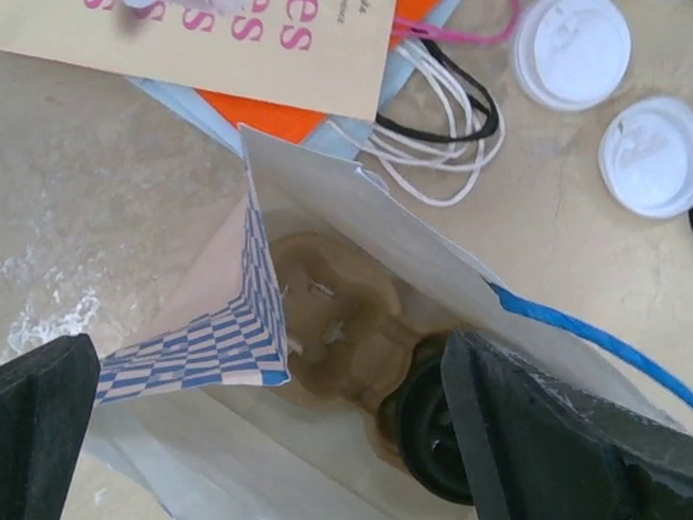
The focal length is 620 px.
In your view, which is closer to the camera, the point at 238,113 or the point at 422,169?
the point at 238,113

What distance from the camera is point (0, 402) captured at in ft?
0.322

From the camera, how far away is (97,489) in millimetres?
423

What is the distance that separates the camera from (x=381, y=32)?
432 millimetres

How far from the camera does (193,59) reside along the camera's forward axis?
41.6 centimetres

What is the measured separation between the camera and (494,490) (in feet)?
0.405

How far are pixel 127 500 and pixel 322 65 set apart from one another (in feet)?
1.090

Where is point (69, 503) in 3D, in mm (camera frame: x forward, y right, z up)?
(419, -192, -169)

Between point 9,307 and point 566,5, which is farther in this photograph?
point 566,5

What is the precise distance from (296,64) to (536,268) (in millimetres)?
237

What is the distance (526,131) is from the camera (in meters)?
0.486

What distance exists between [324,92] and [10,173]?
8.98 inches

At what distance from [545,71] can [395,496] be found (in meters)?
0.331

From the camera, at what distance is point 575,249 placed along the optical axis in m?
0.490

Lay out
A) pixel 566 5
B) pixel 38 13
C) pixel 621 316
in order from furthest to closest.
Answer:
pixel 621 316, pixel 566 5, pixel 38 13

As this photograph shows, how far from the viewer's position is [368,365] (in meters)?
0.424

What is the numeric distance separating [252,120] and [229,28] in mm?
66

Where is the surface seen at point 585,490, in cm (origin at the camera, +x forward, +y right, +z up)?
(8.6, 3.2, -3.1)

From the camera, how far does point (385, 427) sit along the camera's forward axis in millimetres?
421

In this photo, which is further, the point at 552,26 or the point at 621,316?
the point at 621,316

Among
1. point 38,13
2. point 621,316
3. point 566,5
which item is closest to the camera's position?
point 38,13

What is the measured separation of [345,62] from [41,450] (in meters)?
0.362

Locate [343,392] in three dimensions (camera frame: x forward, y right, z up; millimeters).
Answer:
(434, -3, -92)
